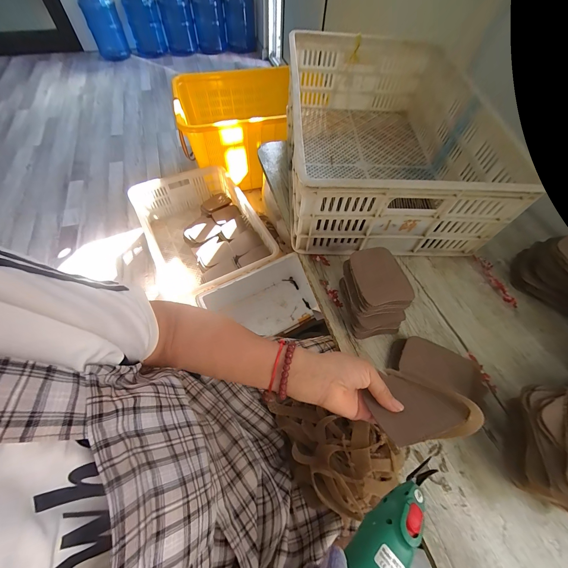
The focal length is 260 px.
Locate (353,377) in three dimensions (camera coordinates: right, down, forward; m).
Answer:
(0.081, 0.109, 0.303)

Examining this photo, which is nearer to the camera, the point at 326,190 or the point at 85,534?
the point at 85,534

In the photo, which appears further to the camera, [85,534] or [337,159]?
[337,159]

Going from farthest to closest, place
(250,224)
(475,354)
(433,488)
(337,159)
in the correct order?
(250,224), (337,159), (475,354), (433,488)

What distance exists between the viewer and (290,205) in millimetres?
615

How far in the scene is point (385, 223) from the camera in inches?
19.66

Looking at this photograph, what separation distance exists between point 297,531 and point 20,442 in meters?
0.364

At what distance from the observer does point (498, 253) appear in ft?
1.970

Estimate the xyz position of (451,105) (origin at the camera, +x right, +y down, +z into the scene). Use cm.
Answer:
(43.6, -46.6, 67.7)

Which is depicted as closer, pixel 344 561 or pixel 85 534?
pixel 85 534

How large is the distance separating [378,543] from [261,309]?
33.34 inches

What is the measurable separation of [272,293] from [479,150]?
2.568 feet

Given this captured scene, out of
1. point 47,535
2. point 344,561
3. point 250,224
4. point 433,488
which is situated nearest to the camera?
point 47,535

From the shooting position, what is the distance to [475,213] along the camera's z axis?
1.573 feet

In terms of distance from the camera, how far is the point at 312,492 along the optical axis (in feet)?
1.237

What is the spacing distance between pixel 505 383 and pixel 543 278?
0.728ft

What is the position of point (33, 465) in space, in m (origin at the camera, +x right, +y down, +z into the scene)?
(-0.134, 0.097, 0.139)

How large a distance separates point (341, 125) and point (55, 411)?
0.948 m

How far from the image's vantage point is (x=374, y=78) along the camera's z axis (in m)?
0.821

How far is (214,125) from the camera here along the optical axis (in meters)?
1.155

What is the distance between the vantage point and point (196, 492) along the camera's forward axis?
20.5 cm

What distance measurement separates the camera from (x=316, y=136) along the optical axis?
2.655 feet

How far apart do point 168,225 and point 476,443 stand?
4.627 feet
